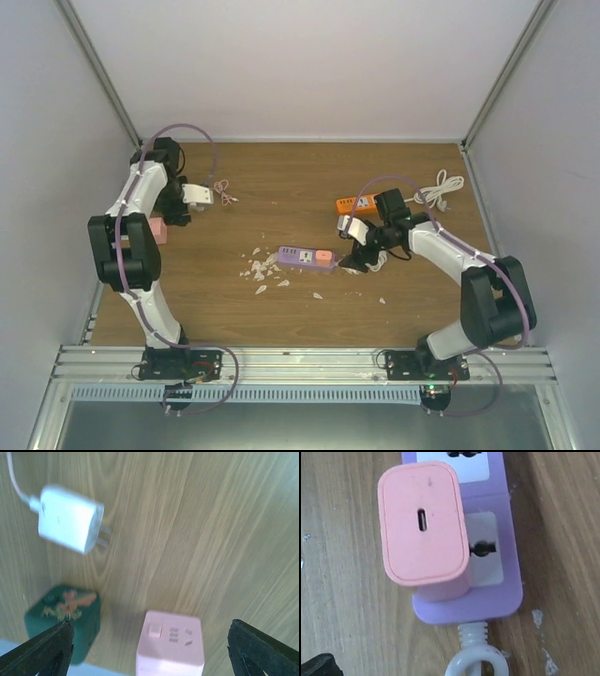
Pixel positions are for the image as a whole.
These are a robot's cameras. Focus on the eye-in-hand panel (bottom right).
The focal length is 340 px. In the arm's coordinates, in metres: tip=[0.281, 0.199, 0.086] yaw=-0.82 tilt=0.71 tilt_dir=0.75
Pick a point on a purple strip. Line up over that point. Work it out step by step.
Purple strip: at (498, 598)
Going straight down, the gripper lands at: (489, 660)
Gap right in the image: about 0.004 m
Gap up in the image: about 0.026 m
Image right, in the arm's axes = (cos(yaw), sin(yaw)) = (cos(-0.82), sin(-0.82)) = (0.682, -0.731)
Image up, in the arm's axes = (-sin(yaw), cos(yaw)) = (0.731, 0.682)
Move = gap right * image right + gap up * image up = 0.004 * (0.682, -0.731) + 0.026 * (0.731, 0.682) = (0.022, 0.015) m
Target = tip + move = (0.281, 0.199) + (0.022, 0.015) = (0.303, 0.214) m
Distance to move = sqrt(0.022^2 + 0.015^2) = 0.027 m
Lined up already (within 0.02 m)? 0.027 >= 0.02, so no
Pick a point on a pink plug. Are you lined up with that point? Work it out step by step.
Pink plug: at (425, 525)
Going straight down, the gripper lands at: (489, 660)
Gap right in the image: about -0.020 m
Gap up in the image: about 0.046 m
Image right, in the arm's axes = (cos(yaw), sin(yaw)) = (cos(-0.82), sin(-0.82)) = (0.682, -0.731)
Image up, in the arm's axes = (-sin(yaw), cos(yaw)) = (0.731, 0.682)
Move = gap right * image right + gap up * image up = -0.020 * (0.682, -0.731) + 0.046 * (0.731, 0.682) = (0.020, 0.046) m
Target = tip + move = (0.281, 0.199) + (0.020, 0.046) = (0.301, 0.245) m
Distance to move = sqrt(0.020^2 + 0.046^2) = 0.050 m
Lined up (within 0.02 m)? 0.050 >= 0.02, so no
